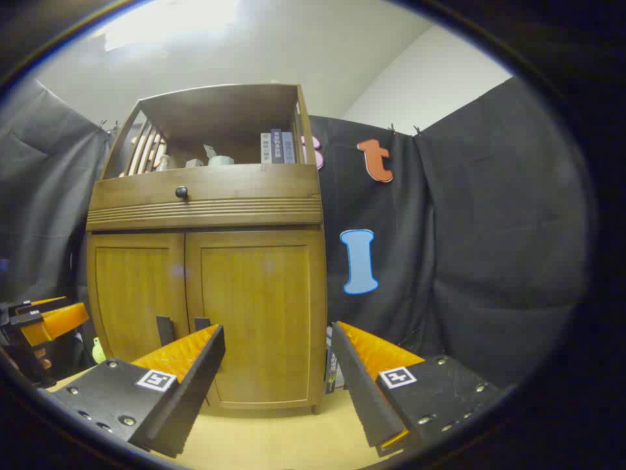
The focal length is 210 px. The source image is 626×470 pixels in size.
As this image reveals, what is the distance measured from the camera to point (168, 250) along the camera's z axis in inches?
13.73

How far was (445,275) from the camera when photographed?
2.889 feet

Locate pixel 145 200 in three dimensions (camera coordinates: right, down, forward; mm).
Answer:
(-357, -91, 339)

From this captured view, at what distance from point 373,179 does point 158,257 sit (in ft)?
3.273

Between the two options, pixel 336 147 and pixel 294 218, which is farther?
pixel 336 147

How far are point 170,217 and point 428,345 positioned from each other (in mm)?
1313

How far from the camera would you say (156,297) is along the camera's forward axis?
0.327m

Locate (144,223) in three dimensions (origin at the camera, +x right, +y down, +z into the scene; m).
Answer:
(-0.346, -0.030, 0.330)

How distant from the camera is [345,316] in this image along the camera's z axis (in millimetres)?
969

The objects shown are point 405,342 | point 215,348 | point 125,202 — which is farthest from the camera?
point 405,342

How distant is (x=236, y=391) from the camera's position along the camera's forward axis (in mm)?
344

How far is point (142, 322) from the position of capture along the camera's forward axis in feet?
1.004

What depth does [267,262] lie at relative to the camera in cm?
40.1

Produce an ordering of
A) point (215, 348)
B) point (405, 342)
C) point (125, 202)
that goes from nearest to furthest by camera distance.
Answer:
point (215, 348) < point (125, 202) < point (405, 342)

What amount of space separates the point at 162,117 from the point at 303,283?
88.5 centimetres

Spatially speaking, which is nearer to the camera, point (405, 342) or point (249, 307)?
point (249, 307)

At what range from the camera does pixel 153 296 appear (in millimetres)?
325

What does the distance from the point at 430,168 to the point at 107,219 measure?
4.547 ft

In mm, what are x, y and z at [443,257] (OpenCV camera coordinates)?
(669, 120, 910)

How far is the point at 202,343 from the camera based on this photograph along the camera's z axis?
0.105 metres

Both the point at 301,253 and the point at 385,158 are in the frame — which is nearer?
the point at 301,253

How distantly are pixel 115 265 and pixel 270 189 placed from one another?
40.9 centimetres

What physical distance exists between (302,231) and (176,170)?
1.061ft
